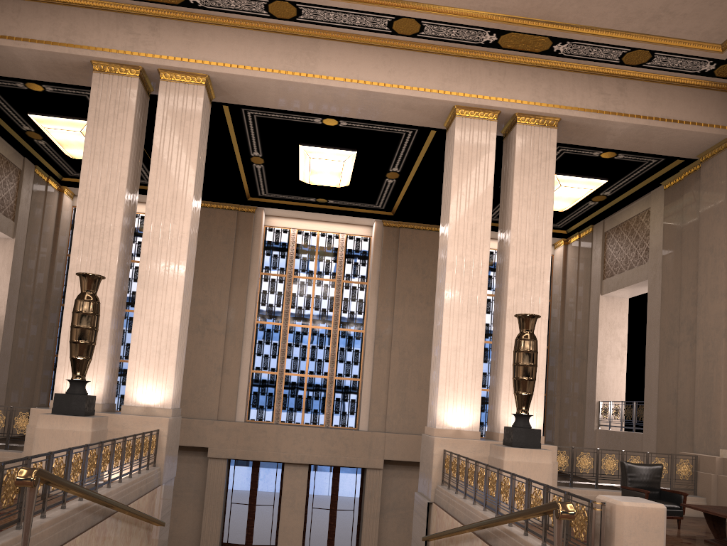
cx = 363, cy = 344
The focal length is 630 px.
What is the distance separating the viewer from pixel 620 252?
47.8ft

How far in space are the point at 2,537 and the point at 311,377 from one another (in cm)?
1266

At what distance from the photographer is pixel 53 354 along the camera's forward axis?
1632 cm

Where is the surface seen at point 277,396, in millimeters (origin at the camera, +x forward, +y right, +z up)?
(16846, -2323, -1384)

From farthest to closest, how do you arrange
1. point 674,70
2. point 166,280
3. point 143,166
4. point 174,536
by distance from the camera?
point 174,536
point 143,166
point 674,70
point 166,280

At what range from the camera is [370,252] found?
1737 cm

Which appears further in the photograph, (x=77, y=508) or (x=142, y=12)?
(x=142, y=12)

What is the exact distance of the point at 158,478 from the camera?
8.90 metres

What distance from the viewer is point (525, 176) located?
10313 mm

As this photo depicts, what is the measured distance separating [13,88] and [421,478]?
9922 mm

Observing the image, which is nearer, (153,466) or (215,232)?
(153,466)

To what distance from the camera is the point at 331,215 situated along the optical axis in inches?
661

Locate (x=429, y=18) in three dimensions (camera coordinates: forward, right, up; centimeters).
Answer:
(946, 100, 492)

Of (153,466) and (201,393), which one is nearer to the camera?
(153,466)

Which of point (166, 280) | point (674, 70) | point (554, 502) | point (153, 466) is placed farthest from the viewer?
point (674, 70)

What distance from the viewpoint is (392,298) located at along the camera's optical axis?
55.1 ft

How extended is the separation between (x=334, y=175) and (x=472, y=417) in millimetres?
6630

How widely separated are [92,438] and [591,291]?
1238cm

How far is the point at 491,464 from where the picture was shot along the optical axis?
873 cm

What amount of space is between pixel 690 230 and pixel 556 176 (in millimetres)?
2873

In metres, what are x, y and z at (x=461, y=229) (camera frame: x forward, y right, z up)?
(10.12, 1.59, 1.86)

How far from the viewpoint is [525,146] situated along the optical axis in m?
10.4

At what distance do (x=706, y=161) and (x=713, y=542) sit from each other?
277 inches
